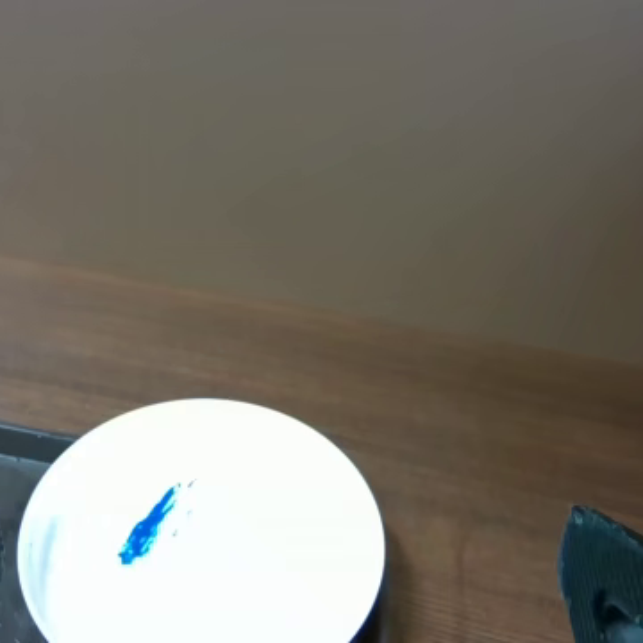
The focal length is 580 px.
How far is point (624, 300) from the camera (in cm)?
57.3
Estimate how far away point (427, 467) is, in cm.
41.1
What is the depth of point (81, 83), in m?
0.571
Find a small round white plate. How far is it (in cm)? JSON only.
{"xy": [204, 536], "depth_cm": 31.2}
